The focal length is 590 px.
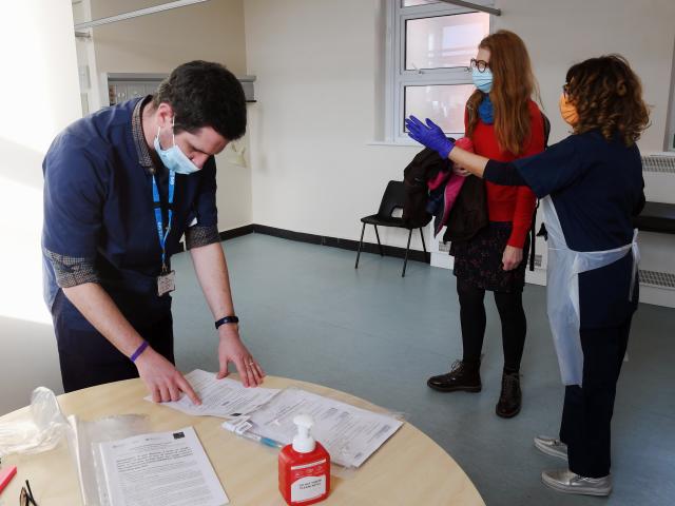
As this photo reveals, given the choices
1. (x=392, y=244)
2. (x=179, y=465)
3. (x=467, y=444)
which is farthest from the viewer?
(x=392, y=244)

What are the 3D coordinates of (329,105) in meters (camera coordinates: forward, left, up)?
(5.42, 0.07, 1.34)

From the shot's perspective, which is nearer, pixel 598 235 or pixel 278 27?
pixel 598 235

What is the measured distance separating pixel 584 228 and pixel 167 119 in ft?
4.33

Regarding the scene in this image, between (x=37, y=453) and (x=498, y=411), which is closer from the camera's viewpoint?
(x=37, y=453)

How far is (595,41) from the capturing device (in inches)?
154

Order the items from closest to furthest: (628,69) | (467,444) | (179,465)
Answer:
(179,465)
(628,69)
(467,444)

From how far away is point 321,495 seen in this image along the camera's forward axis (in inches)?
40.9

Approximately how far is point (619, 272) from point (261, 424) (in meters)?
1.29

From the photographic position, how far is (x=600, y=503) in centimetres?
208

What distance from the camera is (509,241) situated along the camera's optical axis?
7.95 ft

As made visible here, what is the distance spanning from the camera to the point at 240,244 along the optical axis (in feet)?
19.2

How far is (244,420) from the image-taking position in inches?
50.4

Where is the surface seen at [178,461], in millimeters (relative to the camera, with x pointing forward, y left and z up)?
(1141, 305, -400)

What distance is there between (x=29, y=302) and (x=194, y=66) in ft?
3.98

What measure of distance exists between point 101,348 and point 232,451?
1.94ft

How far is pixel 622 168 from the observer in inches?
72.2

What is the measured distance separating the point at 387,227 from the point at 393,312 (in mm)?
1470

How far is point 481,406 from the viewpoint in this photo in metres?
2.72

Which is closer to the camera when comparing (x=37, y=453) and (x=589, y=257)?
(x=37, y=453)

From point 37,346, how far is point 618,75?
2124 mm

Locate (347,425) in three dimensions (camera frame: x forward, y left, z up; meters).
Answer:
(1.26, -0.02, -0.37)

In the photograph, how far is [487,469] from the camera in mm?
2258
